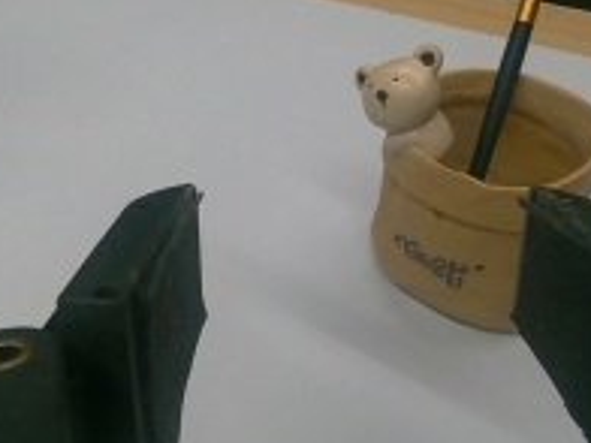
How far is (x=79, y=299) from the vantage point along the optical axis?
0.239 ft

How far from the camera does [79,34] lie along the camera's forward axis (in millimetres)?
481

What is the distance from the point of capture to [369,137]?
14.16 inches

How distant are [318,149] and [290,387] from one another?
0.15 meters

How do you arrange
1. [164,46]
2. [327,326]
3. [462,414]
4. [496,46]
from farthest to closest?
[164,46], [496,46], [327,326], [462,414]

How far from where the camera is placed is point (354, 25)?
45.1 centimetres

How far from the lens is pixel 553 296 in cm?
9.3

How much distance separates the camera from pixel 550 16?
0.47m

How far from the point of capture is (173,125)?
1.272 feet

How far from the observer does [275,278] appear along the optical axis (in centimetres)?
29.2

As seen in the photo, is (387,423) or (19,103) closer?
(387,423)

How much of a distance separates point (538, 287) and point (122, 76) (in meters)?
0.38

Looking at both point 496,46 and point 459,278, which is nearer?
point 459,278

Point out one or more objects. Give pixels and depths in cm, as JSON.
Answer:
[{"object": "brush", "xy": [523, 10], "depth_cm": 24.0}]

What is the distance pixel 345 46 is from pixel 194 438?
0.28 metres

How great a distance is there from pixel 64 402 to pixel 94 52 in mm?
436

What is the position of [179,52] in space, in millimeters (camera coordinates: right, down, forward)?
(-79, -116, 448)

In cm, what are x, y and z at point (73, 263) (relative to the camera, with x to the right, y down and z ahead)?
(-10.6, 2.0, 31.3)
